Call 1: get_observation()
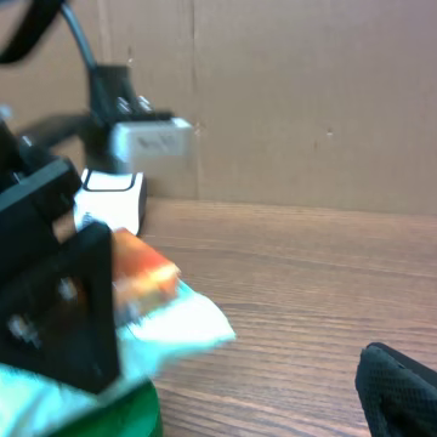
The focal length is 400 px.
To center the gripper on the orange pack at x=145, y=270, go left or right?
Left.

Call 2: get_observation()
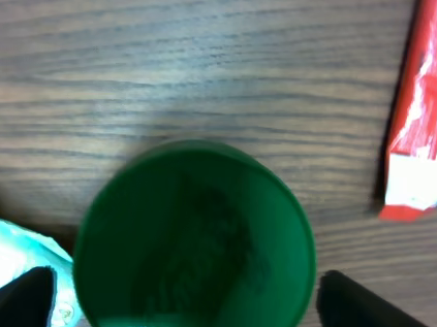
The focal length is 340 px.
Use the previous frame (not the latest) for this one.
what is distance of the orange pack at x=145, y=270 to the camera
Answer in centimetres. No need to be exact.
About 20 centimeters.

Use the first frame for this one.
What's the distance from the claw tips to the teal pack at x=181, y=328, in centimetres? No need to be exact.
About 10 centimeters.

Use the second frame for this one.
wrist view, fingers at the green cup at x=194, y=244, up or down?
Up.

